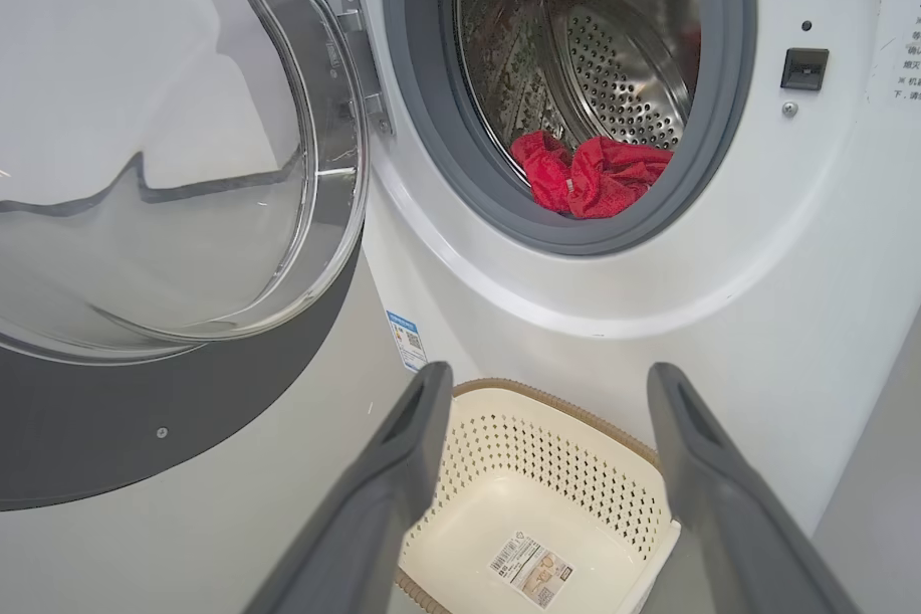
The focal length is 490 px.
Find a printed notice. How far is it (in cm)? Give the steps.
Pixel: (536, 572)
Endpoints: (503, 547), (559, 589)
Apparent span = √((559 − 503)² + (589 − 547)²) = 70 px
Real span ≈ 7.9 cm
Distance from the camera = focal length × real span / apparent span = 490 × 7.9 / 70 = 55.3 cm
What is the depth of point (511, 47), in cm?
70.6
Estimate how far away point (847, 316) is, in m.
0.322
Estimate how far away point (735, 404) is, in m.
0.422
